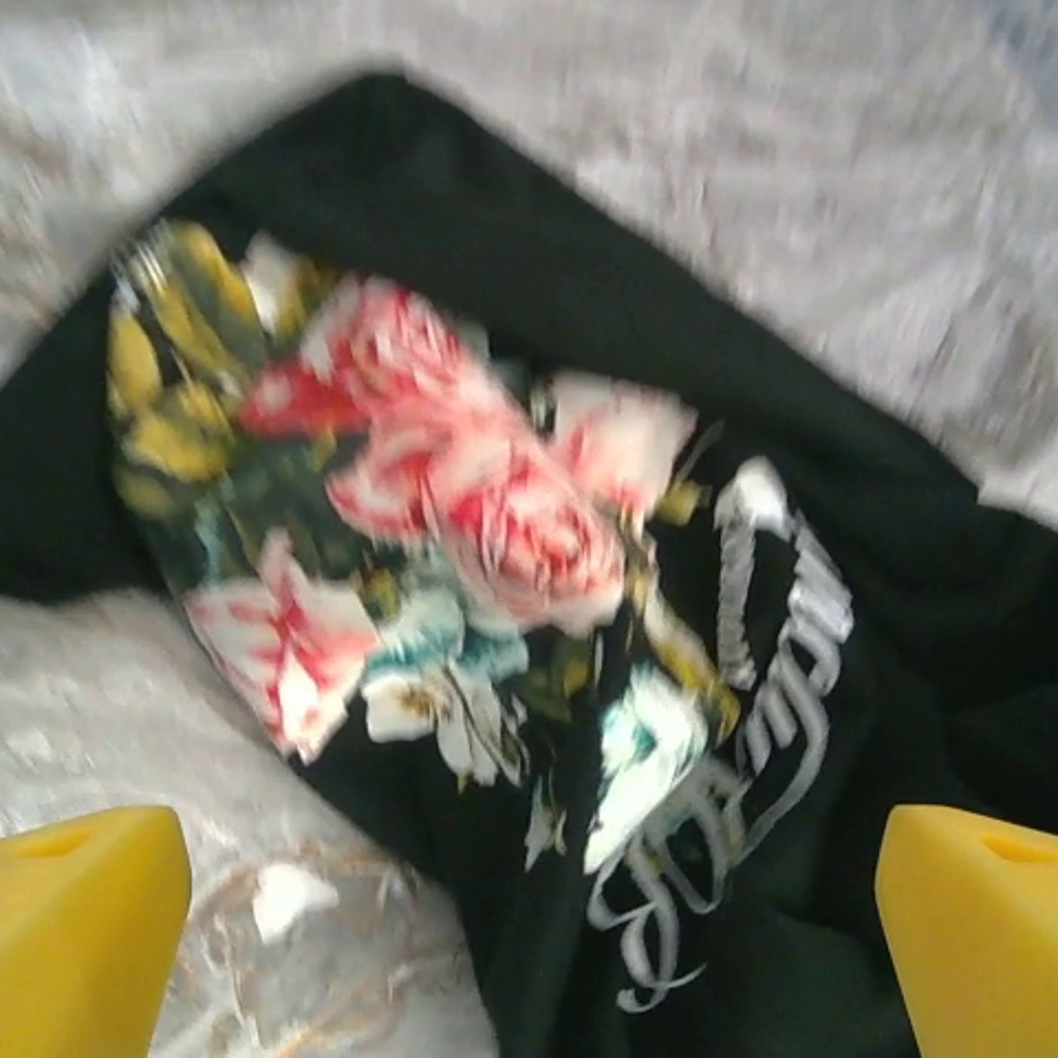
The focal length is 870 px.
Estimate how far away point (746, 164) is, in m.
0.396
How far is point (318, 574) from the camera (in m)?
0.207
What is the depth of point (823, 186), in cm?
41.4
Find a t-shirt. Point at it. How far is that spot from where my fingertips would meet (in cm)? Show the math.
Where the fingertips would meet: pixel (532, 855), depth ≈ 9.3 cm
T-shirt: pixel (600, 605), depth ≈ 20.0 cm
Ahead = object depth − fingertip depth = 20.0 − 9.3 = 10.7 cm
Right of the fingertips ≈ 1.7 cm
Down from the fingertips ≈ -1.8 cm
Distance = √(ahead² + right² + down²) = √(10.7² + 1.7² + (-1.8)²) = 11.0 cm
